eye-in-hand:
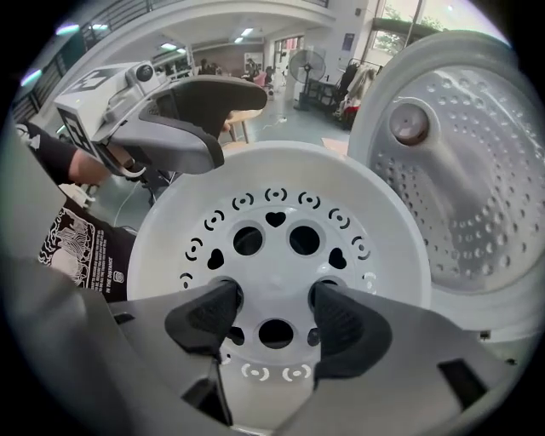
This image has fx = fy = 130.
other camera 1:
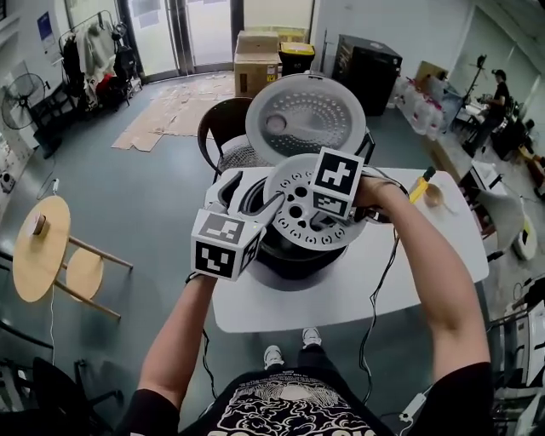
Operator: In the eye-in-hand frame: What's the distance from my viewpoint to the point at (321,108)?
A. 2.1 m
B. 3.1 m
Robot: B
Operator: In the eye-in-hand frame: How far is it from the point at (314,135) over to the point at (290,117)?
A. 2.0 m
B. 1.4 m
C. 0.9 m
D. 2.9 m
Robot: C
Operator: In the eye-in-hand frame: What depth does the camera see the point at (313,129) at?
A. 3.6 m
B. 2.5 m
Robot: B
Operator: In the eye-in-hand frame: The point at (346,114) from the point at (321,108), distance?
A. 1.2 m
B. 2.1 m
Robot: A
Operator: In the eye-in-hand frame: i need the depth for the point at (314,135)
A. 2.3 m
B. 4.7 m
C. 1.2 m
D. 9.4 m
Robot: A
